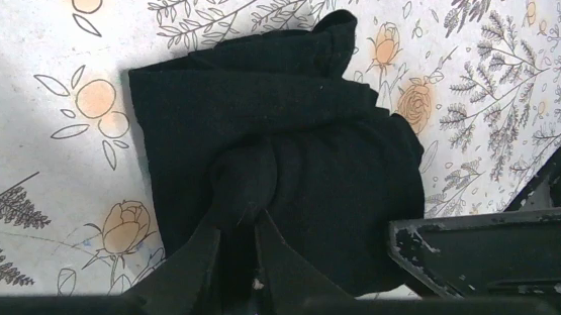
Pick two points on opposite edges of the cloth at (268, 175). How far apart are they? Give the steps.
Physical size ≈ 10.5 cm
Endpoints: (154, 207), (414, 135)
Size in the image = √((414 - 154)² + (207 - 135)²) = 270 px
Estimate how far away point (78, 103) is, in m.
0.131
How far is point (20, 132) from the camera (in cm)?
12.4
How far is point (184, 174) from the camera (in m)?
0.142
